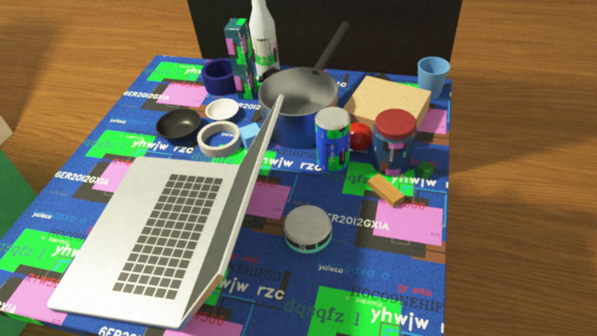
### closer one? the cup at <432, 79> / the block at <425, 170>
The block is closer.

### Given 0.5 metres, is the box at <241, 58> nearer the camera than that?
no

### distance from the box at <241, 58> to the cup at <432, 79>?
Roughly 0.429 metres.

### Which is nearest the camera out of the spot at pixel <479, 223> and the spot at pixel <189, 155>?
Closer: the spot at pixel <189, 155>

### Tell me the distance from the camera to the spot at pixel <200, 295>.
Roughly 0.580 metres.

